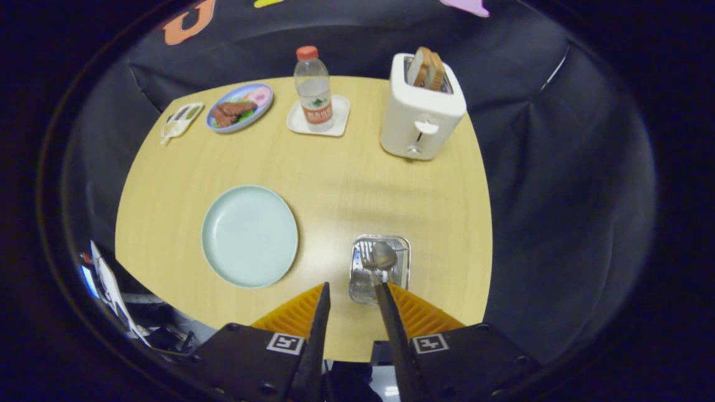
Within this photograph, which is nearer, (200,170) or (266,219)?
(266,219)

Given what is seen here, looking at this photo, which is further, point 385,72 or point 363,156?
point 385,72

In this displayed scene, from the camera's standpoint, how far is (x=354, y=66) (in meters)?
0.518

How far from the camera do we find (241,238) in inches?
12.90

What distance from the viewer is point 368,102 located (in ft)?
1.493

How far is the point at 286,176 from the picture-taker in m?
0.381

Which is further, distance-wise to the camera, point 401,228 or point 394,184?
point 394,184

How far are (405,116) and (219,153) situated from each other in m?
0.430

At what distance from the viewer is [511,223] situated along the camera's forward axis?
0.643 meters

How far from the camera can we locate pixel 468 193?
38.1cm

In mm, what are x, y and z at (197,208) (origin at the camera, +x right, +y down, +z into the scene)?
(-361, 19, 342)

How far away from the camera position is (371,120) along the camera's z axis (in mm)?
435

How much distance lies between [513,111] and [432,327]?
866 millimetres

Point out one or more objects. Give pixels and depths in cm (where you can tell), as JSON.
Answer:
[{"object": "pale blue plate", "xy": [250, 235], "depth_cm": 33.1}, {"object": "water bottle", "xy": [314, 88]}, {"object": "small packet", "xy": [181, 122]}, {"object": "white toaster", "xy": [422, 113], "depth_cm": 25.6}, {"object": "wire cutlery holder", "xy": [380, 271]}]

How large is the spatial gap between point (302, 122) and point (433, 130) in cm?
30.2

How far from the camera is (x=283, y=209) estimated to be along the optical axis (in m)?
0.338

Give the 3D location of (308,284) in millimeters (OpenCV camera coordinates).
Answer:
(-85, 166, 311)

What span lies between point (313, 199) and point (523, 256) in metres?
0.807
